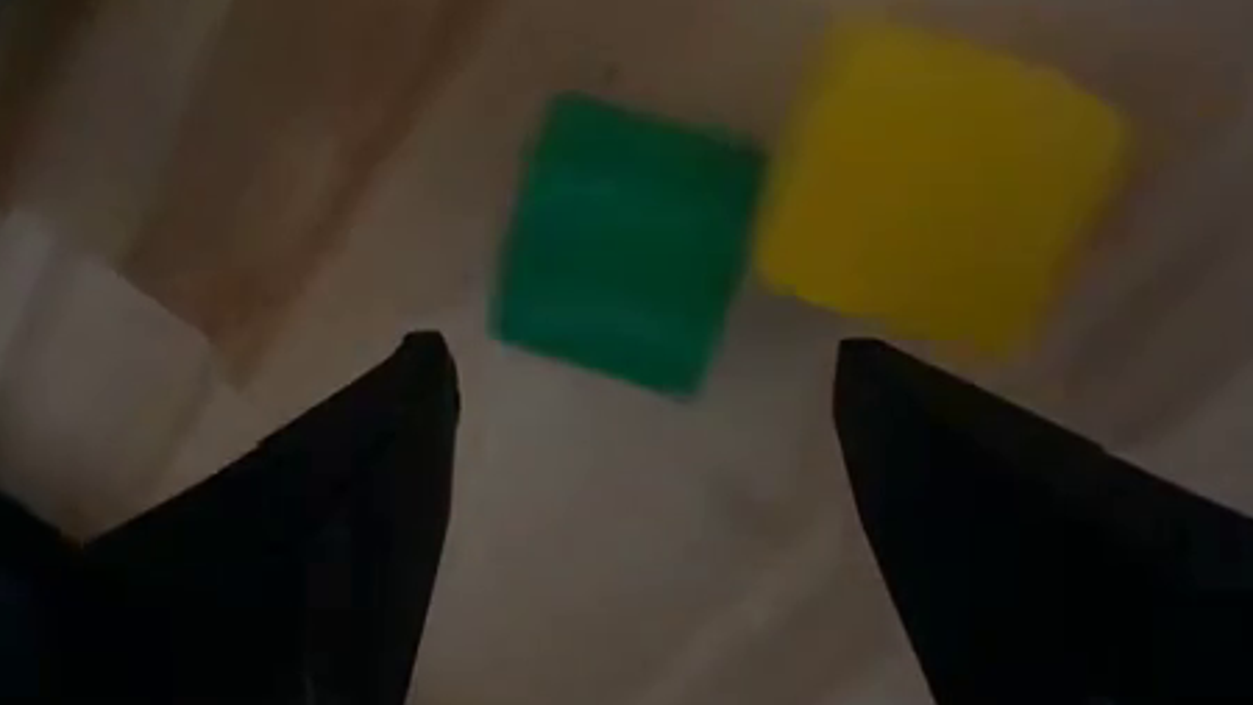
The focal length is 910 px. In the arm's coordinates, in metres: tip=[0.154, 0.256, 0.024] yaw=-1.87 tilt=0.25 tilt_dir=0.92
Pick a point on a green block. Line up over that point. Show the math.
Green block: pixel (625, 241)
Spot straight below the gripper: (670, 364)
Gap right in the picture ≈ -0.006 m
Gap up in the picture ≈ 0.016 m
Picture right, in the arm's axes = (cos(yaw), sin(yaw)) = (cos(-1.87), sin(-1.87)) = (-0.295, -0.956)
Picture up, in the arm's axes = (-sin(yaw), cos(yaw)) = (0.956, -0.295)
Move = gap right × picture right + gap up × picture up = -0.006 × (-0.295, -0.956) + 0.016 × (0.956, -0.295) = (0.017, 0.001) m
Goal = tip + move = (0.154, 0.256) + (0.017, 0.001) = (0.171, 0.257) m
Length of the move = √(0.017² + 0.001²) = 0.017 m
Already lined up (within 0.02 m)? 0.017 < 0.02, so yes
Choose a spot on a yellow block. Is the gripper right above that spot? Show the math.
Yellow block: pixel (939, 182)
Spot straight below the gripper: (670, 364)
Gap right in the picture ≈ 0.028 m
Gap up in the picture ≈ 0.028 m
Picture right, in the arm's axes = (cos(yaw), sin(yaw)) = (cos(-1.87), sin(-1.87)) = (-0.295, -0.956)
Picture up, in the arm's axes = (-sin(yaw), cos(yaw)) = (0.956, -0.295)
Move = gap right × picture right + gap up × picture up = 0.028 × (-0.295, -0.956) + 0.028 × (0.956, -0.295) = (0.019, -0.035) m
Goal = tip + move = (0.154, 0.256) + (0.019, -0.035) = (0.173, 0.221) m
Length of the move = √(0.019² + (-0.035)²) = 0.040 m
Lined up (within 0.02 m)? 0.040 ≥ 0.02, so no
